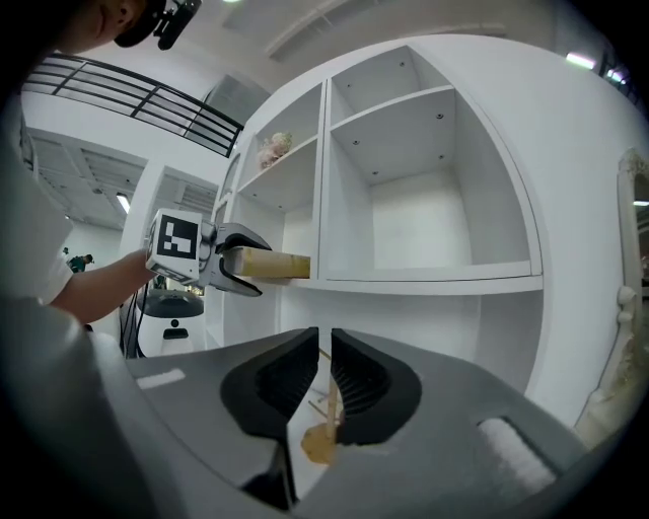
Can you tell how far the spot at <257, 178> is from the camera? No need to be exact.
About 0.44 m.
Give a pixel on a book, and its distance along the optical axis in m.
<270, 265>, 0.22 m
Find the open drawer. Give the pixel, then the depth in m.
The camera can't see the open drawer from here.
